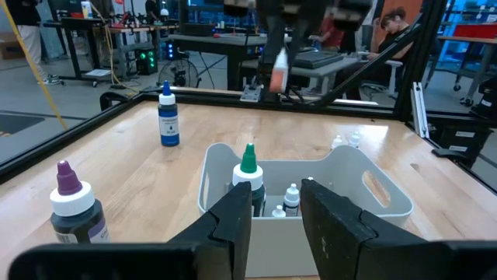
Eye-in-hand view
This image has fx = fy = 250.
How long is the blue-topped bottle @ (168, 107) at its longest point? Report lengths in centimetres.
about 11.4 cm
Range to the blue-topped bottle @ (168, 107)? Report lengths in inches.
about 17.0 in
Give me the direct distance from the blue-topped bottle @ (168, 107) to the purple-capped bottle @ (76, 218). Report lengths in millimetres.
about 274 mm
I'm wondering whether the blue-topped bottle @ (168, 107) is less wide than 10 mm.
no
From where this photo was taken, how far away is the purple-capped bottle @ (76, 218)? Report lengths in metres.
about 0.184 m
